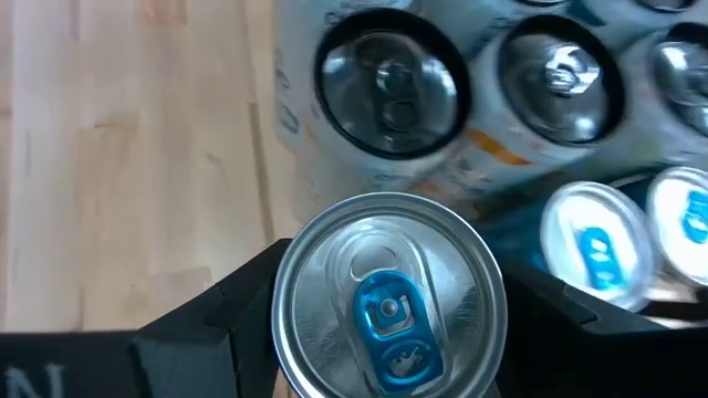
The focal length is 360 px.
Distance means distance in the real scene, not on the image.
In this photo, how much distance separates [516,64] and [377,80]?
0.176 ft

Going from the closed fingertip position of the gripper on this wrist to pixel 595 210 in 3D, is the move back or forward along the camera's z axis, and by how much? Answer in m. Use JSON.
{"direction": "forward", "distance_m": 0.035}

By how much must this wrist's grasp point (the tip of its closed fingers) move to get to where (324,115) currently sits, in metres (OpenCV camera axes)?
(-0.018, -0.044, 0.001)

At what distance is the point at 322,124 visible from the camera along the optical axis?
11.3 cm

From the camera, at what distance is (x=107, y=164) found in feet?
0.920

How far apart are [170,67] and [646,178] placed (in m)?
0.340

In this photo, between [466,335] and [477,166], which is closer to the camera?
[466,335]

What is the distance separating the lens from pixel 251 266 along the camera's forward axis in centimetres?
8.4

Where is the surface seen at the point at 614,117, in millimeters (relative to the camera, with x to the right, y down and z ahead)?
(96, -29, 130)

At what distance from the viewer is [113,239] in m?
0.269

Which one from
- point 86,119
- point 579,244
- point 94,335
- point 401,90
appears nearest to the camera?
point 94,335

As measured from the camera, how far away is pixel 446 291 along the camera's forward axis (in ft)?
0.257

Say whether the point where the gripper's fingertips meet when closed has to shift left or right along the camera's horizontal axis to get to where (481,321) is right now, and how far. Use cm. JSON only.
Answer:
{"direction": "right", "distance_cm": 1.7}

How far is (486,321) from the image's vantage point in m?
0.076

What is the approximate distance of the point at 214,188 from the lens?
292 millimetres

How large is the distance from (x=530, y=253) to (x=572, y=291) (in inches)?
2.96

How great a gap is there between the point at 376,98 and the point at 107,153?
261 millimetres

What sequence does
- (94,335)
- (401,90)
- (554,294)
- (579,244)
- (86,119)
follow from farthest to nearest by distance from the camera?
(86,119) > (579,244) > (401,90) > (554,294) > (94,335)

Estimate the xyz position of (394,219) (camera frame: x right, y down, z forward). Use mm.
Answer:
(10, 5, 83)

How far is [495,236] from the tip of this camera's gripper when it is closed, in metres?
0.089

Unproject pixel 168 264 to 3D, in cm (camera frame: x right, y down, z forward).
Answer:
(-13.8, 5.1, 27.2)

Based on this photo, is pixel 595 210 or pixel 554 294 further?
pixel 595 210

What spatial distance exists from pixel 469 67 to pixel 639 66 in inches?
3.12

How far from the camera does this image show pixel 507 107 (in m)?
0.124

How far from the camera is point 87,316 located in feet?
0.833

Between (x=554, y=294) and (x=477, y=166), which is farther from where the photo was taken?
(x=477, y=166)

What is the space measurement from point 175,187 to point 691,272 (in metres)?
0.316
